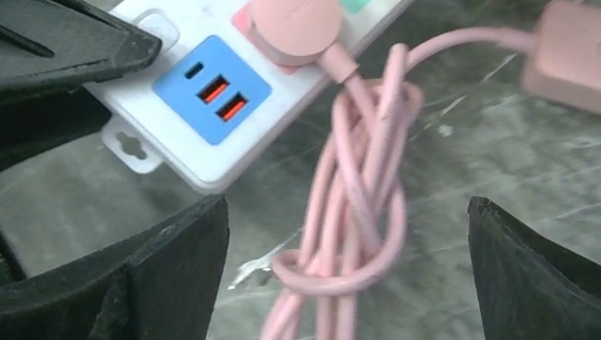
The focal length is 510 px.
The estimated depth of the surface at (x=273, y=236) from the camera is 303 millimetres.
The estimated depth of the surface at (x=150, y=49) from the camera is 192 millimetres.
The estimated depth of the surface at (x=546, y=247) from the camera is 99 millimetres.
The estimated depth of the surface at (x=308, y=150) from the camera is 305 millimetres.
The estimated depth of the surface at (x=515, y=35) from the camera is 244 millimetres.
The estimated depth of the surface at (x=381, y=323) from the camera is 281 millimetres.
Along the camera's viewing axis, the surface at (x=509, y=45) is 246 millimetres out.
